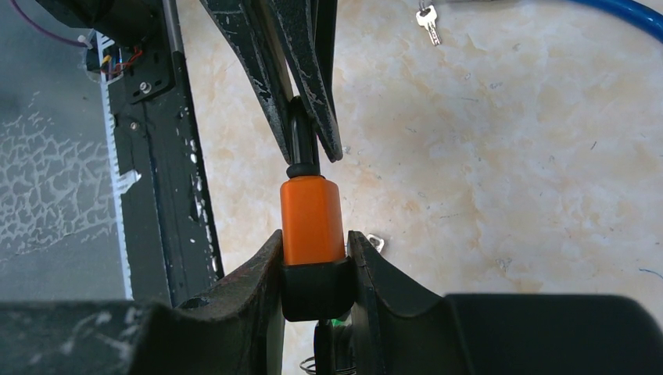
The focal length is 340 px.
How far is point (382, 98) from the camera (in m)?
0.33
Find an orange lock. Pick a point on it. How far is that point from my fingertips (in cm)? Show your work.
Where the fingertips would meet: pixel (322, 236), depth: about 14.9 cm
Orange lock: pixel (313, 245), depth: about 9.8 cm
Forward = object depth - fingertip depth = 9.8 - 14.9 = -5.1 cm
Right of the fingertips: about -0.1 cm
Down from the fingertips: about -0.4 cm
Straight-line distance = sqrt(forward^2 + right^2 + down^2) = sqrt((-5.1)^2 + (-0.1)^2 + (-0.4)^2) = 5.1 cm
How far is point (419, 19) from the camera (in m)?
0.33
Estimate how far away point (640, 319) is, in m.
0.03
